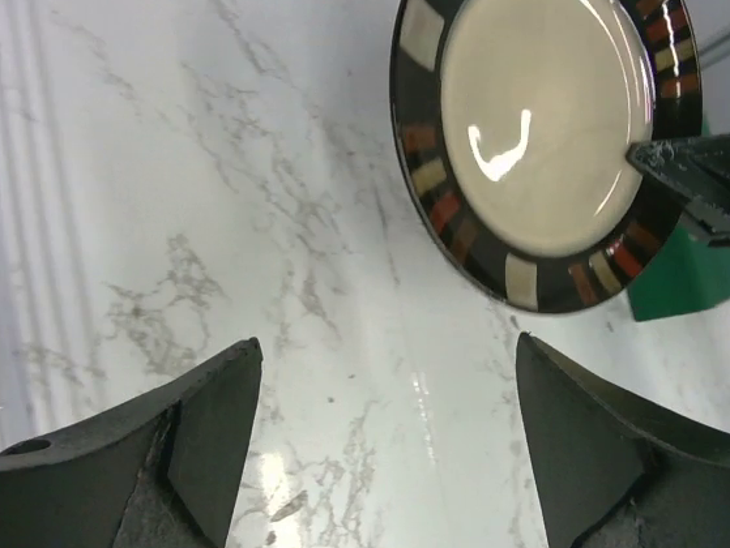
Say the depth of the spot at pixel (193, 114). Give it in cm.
I'd estimate 35.5 centimetres.
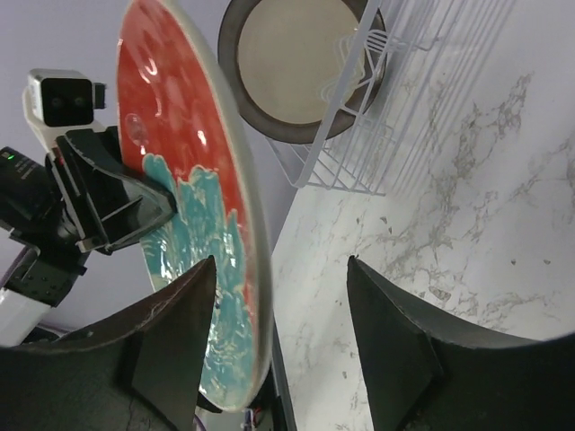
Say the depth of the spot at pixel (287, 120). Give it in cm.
I'd estimate 49.3 centimetres.
